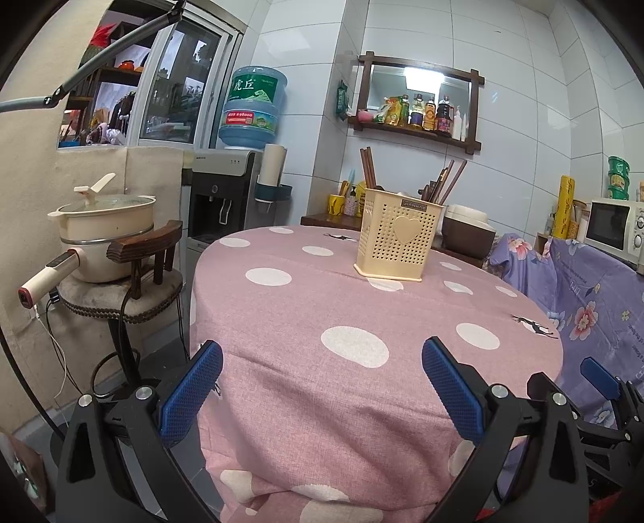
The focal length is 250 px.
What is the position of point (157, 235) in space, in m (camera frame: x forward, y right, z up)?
(0.419, -0.337, 0.069)

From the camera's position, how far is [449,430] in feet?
0.483

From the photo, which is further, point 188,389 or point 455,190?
point 455,190

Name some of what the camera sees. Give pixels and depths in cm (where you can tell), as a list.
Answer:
- round table (341, 322): 27.9 cm
- cream perforated utensil holder (396, 235): 41.8 cm
- cream pot (107, 221)
- water dispenser (226, 193)

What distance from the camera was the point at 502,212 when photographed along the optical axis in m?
1.119

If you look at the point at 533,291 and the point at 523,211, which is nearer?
the point at 533,291

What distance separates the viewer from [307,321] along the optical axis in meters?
0.269

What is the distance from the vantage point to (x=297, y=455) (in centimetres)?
15.1

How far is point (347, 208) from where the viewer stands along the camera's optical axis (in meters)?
1.294

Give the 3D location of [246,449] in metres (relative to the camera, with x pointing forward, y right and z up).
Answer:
(0.166, -0.067, -0.157)

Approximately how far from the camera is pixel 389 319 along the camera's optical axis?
0.299 metres

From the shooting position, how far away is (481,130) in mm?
1028

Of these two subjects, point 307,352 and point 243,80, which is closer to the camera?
point 307,352

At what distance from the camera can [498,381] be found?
7.60 inches

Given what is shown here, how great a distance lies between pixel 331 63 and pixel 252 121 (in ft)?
1.611

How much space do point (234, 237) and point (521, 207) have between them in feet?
4.885

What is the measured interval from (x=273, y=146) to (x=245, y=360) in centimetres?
85.6

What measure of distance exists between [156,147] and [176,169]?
0.149 meters
